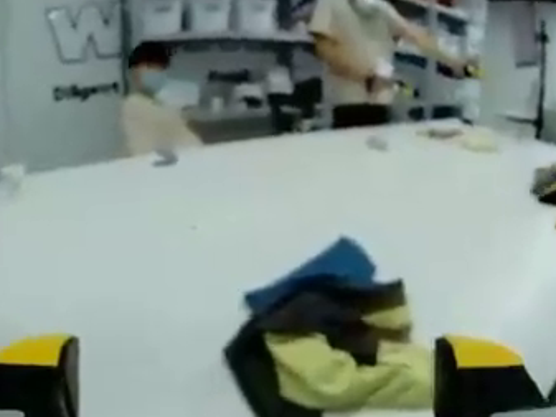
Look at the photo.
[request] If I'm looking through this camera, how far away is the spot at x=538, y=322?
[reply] roughly 37.2 centimeters
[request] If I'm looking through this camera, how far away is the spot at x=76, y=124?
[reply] roughly 238.0 centimeters
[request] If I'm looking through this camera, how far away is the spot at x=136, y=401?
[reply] roughly 29.1 centimeters
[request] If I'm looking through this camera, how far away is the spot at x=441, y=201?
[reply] roughly 77.4 centimeters
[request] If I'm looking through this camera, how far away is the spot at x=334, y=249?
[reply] roughly 57.1 centimeters
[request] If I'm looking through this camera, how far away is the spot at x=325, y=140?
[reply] roughly 135.0 centimeters
